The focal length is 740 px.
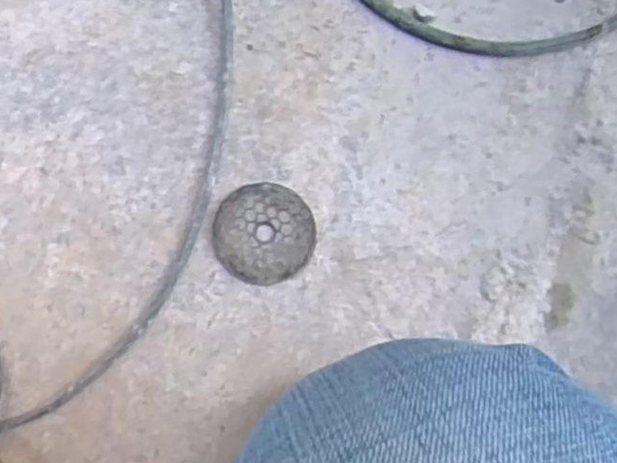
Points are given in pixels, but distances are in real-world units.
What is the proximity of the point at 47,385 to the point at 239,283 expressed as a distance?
0.16 metres

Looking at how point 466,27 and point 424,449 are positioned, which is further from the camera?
point 466,27

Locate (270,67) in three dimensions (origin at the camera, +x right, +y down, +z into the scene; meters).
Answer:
(-0.026, -0.112, 0.500)

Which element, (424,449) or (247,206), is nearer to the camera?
(424,449)

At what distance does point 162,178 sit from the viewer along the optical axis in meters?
0.51

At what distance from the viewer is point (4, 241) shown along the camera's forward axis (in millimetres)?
505

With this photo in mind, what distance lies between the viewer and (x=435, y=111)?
509mm

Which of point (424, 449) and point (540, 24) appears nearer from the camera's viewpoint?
point (424, 449)

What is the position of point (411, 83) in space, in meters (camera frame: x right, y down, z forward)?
(0.069, -0.101, 0.505)

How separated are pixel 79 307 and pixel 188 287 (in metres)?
0.08

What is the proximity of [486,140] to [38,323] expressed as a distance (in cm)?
33.9

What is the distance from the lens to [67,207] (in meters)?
0.51

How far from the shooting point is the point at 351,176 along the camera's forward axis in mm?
512

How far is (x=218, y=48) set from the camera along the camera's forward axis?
49.5 cm

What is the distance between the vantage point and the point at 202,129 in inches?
19.81

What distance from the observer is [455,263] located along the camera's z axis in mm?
521

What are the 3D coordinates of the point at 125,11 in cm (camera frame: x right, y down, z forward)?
(-12.4, -14.9, 49.2)

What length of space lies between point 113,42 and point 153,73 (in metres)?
0.03

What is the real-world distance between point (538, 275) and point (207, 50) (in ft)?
0.90

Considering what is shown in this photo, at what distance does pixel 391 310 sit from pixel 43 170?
262 mm

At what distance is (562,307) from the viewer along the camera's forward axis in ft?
1.73
